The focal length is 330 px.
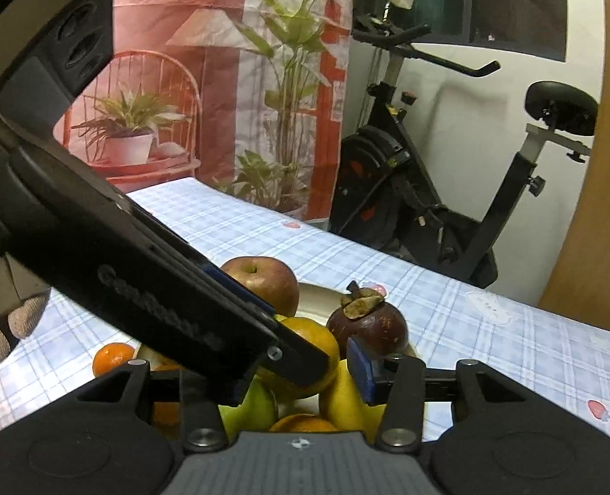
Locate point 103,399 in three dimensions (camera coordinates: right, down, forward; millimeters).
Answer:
(-48, 36, 62)

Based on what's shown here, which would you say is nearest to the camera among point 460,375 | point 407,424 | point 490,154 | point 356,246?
point 407,424

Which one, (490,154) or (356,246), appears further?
(490,154)

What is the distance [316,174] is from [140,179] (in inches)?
23.41

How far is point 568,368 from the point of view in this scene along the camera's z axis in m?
0.227

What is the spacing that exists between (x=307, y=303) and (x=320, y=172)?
935 millimetres

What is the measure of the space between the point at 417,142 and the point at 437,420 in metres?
1.313

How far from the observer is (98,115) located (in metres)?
0.712

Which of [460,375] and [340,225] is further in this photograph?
[340,225]

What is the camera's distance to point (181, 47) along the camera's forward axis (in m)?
0.745

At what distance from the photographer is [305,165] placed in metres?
1.115

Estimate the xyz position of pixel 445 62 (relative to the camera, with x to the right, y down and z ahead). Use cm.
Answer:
(51.5, -67.8, 99.4)

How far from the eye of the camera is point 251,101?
36.59 inches

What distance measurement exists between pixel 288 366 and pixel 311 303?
0.561 ft

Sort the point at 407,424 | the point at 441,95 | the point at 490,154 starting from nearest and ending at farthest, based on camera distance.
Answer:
the point at 407,424, the point at 490,154, the point at 441,95

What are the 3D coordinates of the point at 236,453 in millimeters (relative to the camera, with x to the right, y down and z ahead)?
(-12, 36, 49)

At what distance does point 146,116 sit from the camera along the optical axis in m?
0.790

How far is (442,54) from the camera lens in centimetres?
108.9

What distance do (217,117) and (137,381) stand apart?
0.957m

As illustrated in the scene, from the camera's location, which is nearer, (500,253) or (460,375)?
(460,375)

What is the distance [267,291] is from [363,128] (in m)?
1.090

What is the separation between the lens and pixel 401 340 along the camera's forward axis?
197mm

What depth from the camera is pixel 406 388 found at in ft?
0.250
